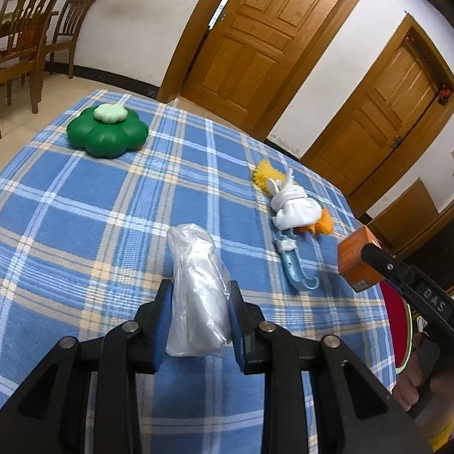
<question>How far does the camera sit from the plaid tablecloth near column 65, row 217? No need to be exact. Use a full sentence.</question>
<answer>Relative to the camera, the plaid tablecloth sits at a depth of 6 inches.</answer>
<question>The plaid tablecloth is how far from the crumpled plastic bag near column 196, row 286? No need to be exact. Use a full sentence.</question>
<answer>Measured point to point, the crumpled plastic bag and the plaid tablecloth are 5 inches apart.</answer>
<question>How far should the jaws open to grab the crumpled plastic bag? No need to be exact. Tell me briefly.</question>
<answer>The crumpled plastic bag is approximately 1 inch in width.</answer>
